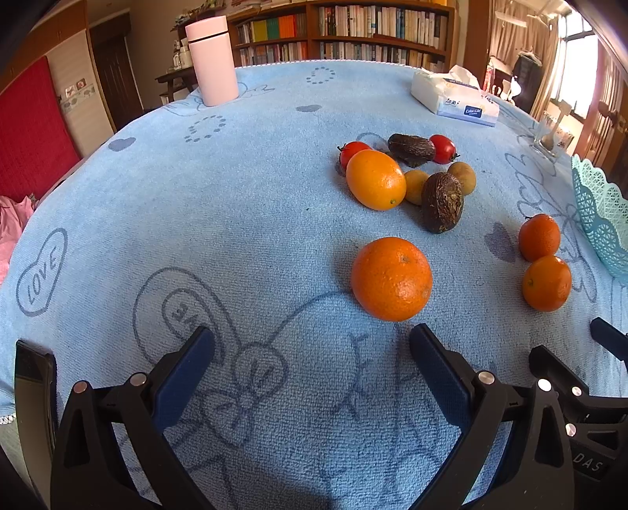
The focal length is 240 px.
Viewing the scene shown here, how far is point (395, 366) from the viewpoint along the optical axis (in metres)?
0.098

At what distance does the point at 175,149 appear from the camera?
201 millimetres

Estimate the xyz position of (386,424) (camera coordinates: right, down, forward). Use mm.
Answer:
(32, 71, 82)

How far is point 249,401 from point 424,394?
0.079m

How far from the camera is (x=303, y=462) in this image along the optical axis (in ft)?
0.240

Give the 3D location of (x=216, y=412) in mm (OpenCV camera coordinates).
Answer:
(-42, 68, 86)

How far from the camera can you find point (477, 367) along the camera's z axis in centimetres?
9.3

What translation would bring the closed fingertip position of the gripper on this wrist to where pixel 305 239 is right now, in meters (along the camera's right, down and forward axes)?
(-0.003, -0.046, 0.011)

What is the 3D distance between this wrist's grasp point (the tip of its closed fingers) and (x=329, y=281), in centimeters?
2.6

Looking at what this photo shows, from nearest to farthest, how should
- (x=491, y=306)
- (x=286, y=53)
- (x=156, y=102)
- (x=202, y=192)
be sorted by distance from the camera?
(x=491, y=306) < (x=202, y=192) < (x=286, y=53) < (x=156, y=102)

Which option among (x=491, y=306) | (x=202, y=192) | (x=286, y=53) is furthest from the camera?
(x=286, y=53)

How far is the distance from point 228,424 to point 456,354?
100mm

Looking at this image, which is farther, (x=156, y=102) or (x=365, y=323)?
(x=156, y=102)

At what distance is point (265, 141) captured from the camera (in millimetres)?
208

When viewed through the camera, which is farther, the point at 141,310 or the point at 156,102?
the point at 156,102

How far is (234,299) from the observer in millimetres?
120

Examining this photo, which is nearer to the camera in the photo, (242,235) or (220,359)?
(220,359)

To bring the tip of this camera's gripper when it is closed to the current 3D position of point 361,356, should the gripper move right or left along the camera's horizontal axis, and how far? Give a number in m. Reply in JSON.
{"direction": "right", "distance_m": 0.023}

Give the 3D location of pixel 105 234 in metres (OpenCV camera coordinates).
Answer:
(-0.160, -0.019, 0.136)

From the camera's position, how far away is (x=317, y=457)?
7.4cm

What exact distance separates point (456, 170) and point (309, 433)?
0.197 meters

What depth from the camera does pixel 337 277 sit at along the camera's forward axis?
0.412 ft

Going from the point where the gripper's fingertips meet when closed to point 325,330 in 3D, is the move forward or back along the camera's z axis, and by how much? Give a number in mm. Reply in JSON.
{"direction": "back", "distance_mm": 21}

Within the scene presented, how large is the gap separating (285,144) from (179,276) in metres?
0.148

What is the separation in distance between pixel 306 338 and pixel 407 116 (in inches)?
10.95

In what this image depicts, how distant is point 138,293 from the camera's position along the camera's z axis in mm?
119

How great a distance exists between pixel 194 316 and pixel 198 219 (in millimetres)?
71
